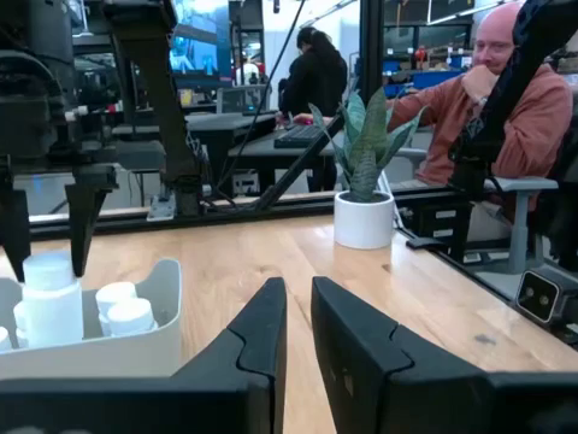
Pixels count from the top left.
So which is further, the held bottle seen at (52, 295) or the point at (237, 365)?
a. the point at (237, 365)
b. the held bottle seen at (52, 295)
b
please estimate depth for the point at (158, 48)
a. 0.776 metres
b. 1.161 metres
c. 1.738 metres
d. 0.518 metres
d
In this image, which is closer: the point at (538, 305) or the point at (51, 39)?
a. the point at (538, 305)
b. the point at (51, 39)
b
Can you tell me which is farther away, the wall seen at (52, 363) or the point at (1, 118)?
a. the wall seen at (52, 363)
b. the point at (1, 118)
a
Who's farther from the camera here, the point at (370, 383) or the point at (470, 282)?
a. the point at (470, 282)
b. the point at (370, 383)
a
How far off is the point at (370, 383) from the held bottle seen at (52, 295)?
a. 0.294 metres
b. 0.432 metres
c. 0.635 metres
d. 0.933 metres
a
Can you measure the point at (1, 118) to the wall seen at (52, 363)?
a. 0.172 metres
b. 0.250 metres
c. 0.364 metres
a
